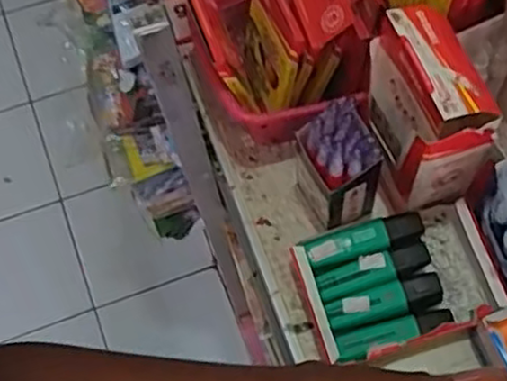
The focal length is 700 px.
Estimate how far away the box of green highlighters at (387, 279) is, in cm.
56.6
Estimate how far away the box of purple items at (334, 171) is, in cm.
55.4
